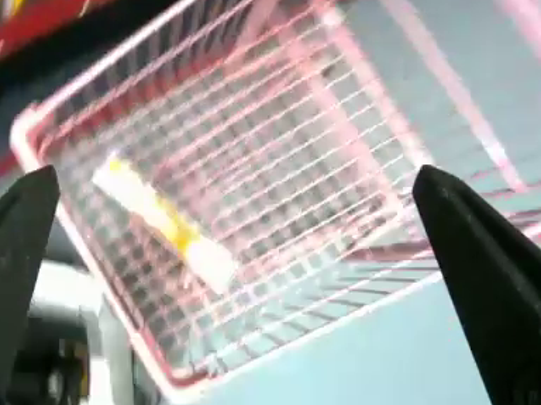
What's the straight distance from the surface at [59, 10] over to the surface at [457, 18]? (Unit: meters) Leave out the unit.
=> 1.03
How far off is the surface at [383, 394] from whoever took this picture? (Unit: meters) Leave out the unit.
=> 1.17
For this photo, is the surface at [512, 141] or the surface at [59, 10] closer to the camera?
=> surface at [59, 10]
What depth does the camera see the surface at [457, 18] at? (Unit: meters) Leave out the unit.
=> 1.29
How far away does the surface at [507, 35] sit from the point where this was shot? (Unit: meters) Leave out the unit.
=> 1.31
